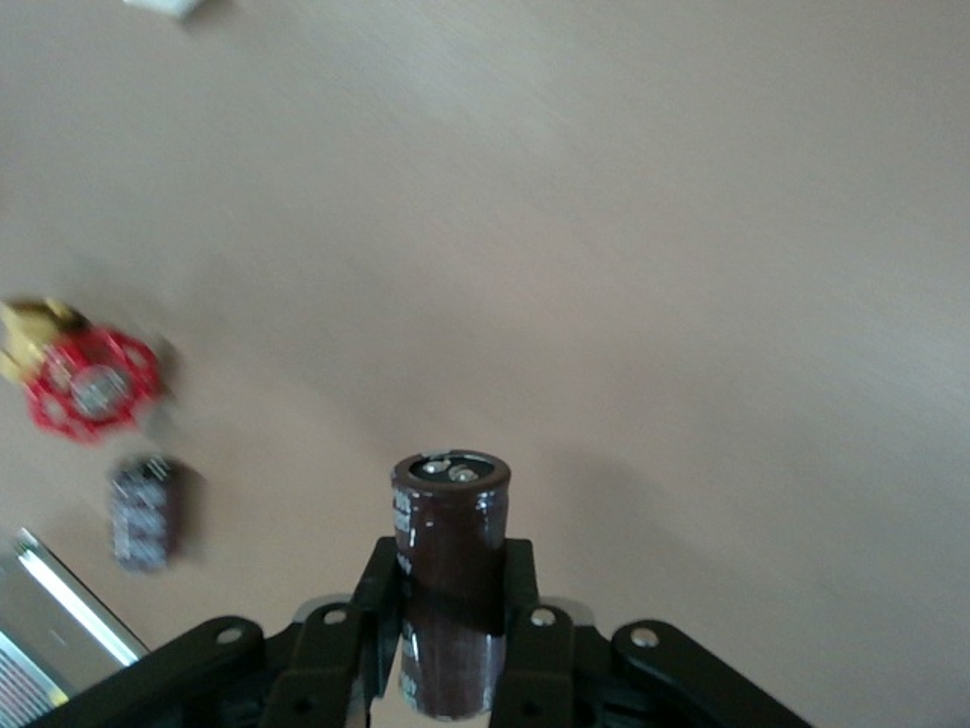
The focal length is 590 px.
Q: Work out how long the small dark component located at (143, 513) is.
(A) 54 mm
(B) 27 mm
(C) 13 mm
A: (A)
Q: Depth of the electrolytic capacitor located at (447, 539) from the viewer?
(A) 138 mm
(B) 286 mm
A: (A)
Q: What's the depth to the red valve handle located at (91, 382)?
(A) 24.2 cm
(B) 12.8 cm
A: (A)
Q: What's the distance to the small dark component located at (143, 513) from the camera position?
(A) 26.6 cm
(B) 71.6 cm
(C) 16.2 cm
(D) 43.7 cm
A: (A)
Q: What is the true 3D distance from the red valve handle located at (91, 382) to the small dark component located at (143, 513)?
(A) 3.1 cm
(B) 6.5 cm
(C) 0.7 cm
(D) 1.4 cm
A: (B)
